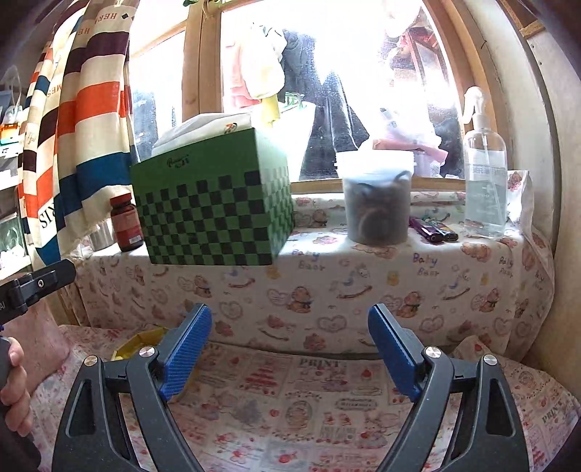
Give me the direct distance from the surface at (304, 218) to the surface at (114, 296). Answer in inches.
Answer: 16.3in.
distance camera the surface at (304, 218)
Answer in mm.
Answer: 338mm.
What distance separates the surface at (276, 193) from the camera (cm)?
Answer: 23.8cm.
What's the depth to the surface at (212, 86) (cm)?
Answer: 34.7cm.
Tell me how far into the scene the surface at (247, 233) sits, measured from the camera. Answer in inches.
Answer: 8.4in.
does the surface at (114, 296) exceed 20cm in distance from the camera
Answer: Yep.
